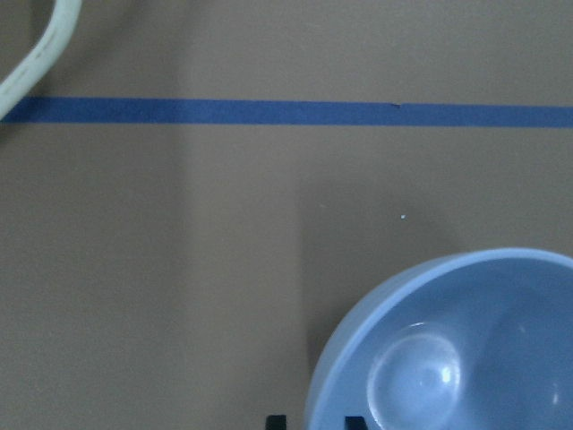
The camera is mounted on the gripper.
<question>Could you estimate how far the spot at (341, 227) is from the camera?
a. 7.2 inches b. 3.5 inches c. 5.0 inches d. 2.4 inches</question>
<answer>a</answer>
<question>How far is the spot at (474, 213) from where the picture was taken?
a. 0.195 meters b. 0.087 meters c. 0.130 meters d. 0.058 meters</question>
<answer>a</answer>
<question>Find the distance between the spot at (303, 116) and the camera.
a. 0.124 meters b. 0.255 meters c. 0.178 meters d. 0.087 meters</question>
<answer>c</answer>
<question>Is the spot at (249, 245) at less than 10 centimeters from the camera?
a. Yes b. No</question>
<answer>b</answer>
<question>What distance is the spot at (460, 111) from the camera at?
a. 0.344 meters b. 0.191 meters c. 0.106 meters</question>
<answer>b</answer>
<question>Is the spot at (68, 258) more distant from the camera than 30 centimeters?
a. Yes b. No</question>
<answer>b</answer>
